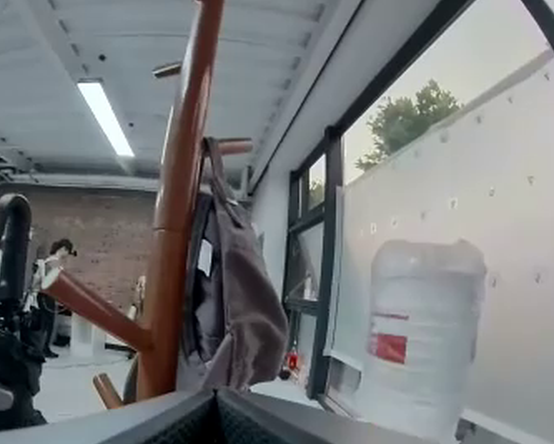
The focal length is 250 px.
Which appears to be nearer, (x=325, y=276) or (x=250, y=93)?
(x=325, y=276)

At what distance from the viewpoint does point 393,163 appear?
1.49 m

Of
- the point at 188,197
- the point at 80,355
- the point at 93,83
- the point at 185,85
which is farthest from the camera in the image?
the point at 80,355

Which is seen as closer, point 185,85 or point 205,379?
point 205,379

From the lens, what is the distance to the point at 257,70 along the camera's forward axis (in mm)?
2005

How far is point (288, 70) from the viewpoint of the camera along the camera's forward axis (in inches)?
78.81

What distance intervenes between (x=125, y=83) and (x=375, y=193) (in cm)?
227.0

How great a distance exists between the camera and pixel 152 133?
2.79 metres

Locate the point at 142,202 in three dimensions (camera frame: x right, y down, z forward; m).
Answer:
(-2.005, -0.361, 3.483)

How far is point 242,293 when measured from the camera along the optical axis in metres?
0.17

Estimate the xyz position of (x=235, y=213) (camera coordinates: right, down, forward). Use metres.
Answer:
(-0.030, -0.007, 0.187)

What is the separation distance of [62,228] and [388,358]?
428.9cm

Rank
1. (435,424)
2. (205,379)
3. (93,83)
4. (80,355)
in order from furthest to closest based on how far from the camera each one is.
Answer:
1. (80,355)
2. (93,83)
3. (435,424)
4. (205,379)

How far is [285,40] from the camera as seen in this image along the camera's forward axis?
5.643 ft

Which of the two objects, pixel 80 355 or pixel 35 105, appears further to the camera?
pixel 80 355

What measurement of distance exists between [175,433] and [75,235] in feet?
13.79

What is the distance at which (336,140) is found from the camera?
2180mm

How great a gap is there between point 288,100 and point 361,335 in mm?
1878

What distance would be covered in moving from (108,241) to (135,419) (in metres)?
3.96

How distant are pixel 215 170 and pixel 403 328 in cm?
48.2

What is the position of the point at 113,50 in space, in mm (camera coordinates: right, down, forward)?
(-1185, -1428, 1594)

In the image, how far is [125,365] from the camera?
241.4 centimetres

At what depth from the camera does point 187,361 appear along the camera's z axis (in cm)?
15.8
